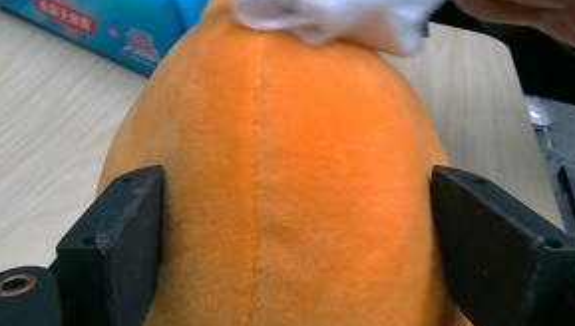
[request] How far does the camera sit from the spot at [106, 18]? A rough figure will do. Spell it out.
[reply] Eleven inches
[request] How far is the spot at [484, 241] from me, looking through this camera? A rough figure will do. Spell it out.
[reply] Three inches
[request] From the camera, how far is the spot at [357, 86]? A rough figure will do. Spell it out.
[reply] Four inches
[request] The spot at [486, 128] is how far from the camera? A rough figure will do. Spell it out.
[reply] Twelve inches
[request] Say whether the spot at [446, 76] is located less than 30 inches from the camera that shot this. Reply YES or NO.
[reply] YES
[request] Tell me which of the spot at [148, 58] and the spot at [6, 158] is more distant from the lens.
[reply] The spot at [148, 58]
